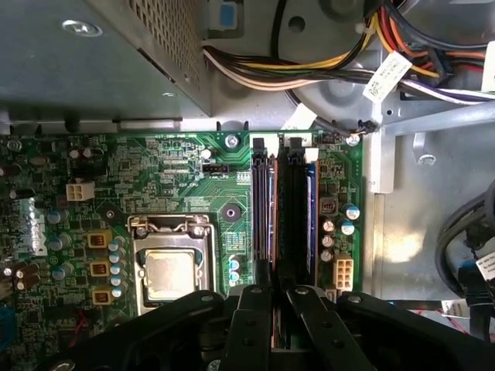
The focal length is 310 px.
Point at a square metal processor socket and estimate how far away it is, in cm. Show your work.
Location: (171, 267)
Edge pixels: (145, 275), (195, 273)
Span in pixels = sqrt((195 - 145)**2 + (275 - 273)**2) = 50 px
True span ~ 3.1 cm
Distance from the camera = focal length * true span / span in pixels = 310 * 3.1 / 50 = 19.2 cm
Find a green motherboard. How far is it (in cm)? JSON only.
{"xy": [121, 223], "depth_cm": 19.0}
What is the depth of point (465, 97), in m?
0.161
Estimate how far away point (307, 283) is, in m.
0.168
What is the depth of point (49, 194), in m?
0.188
